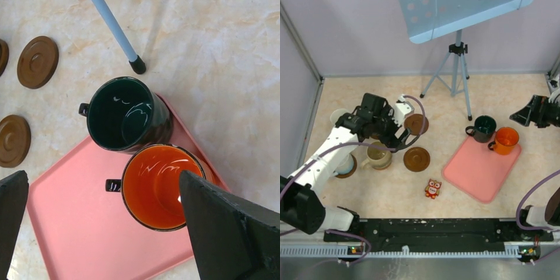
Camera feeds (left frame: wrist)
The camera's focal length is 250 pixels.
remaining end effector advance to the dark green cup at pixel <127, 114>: 18.7 cm
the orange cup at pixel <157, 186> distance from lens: 32.2 cm
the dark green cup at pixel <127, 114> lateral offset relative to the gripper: 3.1 cm to the right
